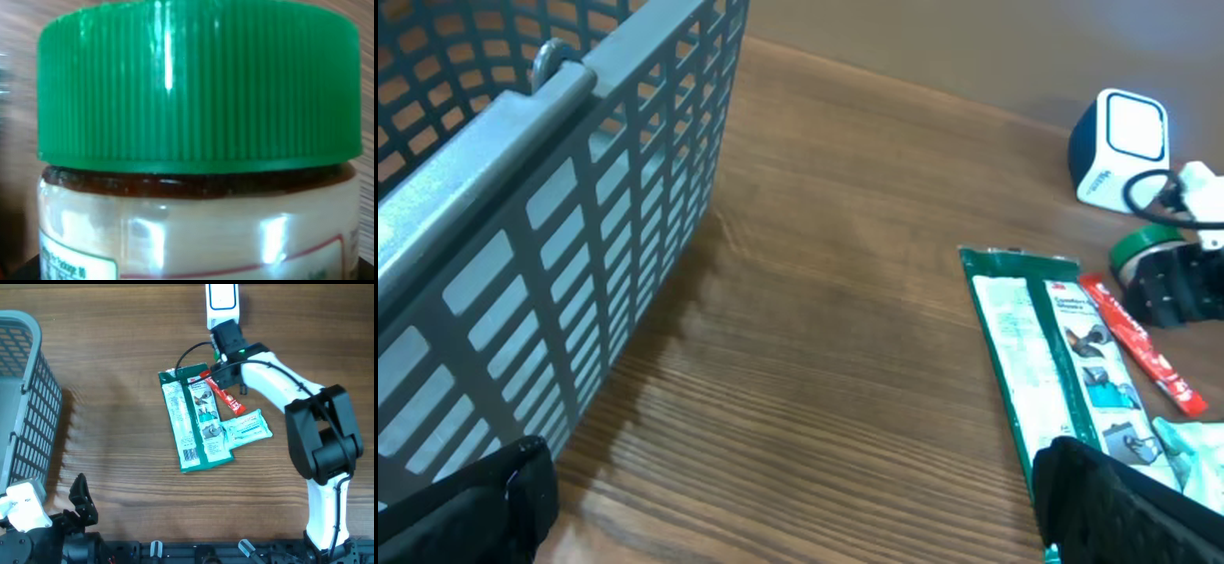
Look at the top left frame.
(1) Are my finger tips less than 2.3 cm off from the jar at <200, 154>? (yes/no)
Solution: No
